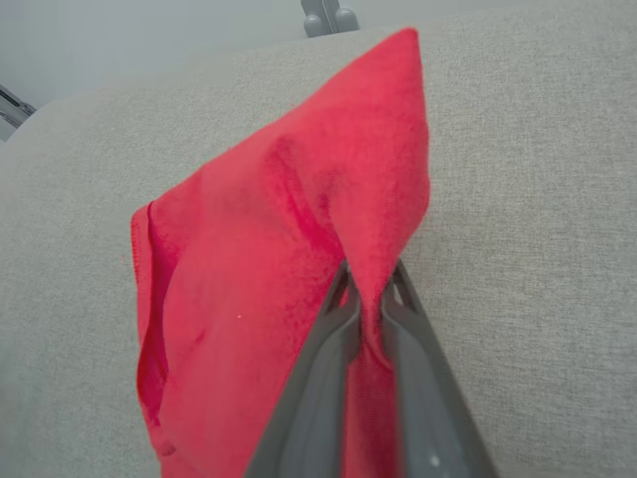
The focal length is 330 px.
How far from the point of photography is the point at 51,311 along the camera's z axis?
300 mm

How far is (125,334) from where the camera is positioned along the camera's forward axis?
0.837ft

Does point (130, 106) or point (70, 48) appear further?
point (70, 48)

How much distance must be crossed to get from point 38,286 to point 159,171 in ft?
0.50

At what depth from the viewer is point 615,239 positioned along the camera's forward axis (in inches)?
6.15

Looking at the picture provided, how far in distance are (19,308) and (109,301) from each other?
12.1 cm

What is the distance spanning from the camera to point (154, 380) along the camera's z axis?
19.1cm

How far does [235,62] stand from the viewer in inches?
15.55

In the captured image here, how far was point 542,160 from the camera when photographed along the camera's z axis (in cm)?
19.1

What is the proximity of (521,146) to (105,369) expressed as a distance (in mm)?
331

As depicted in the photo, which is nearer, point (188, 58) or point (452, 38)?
point (452, 38)

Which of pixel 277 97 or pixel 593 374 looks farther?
pixel 277 97

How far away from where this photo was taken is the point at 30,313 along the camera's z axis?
12.31 inches

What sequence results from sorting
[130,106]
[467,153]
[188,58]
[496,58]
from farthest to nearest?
[188,58]
[130,106]
[496,58]
[467,153]

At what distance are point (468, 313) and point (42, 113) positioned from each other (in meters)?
0.69

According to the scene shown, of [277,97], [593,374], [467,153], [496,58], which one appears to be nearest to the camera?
[593,374]

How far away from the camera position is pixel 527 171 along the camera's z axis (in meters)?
0.19

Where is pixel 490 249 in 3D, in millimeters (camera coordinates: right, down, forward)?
(99, 6, 179)

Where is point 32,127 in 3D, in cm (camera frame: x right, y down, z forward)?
(-44.0, -17.3, 53.5)

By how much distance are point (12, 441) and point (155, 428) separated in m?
0.19

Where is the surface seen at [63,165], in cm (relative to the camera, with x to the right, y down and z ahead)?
(-30.2, -8.7, 41.4)

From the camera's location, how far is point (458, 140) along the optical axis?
0.720 ft

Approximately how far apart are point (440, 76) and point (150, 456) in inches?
13.51
